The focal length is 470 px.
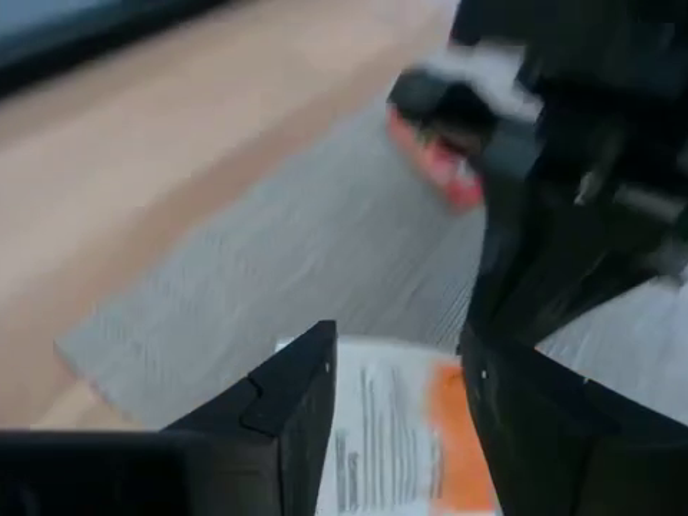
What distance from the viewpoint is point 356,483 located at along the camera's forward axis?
17.2cm

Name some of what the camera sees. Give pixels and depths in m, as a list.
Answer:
- mat [251,273]: 0.219 m
- white-and-orange sachet [393,429]: 0.186 m

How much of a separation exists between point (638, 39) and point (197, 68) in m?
0.257

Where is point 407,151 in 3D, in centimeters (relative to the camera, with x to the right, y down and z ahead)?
(4.0, -6.6, 28.7)

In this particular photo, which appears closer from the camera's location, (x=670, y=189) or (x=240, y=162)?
(x=670, y=189)

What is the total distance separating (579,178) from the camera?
0.510 feet

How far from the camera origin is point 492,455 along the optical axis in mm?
86

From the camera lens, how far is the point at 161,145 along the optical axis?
0.256 m

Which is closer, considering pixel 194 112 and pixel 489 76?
pixel 194 112

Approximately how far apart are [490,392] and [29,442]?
73 mm

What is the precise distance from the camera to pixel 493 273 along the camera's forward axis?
176mm

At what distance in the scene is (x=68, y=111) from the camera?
257mm

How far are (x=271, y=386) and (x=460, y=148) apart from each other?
169 mm

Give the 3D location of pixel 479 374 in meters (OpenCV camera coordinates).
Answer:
(0.027, 0.023, 0.091)

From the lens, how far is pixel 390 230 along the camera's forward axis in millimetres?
250

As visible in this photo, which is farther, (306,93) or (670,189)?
(306,93)

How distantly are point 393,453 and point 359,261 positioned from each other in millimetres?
93

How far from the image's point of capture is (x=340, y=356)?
19.8 centimetres
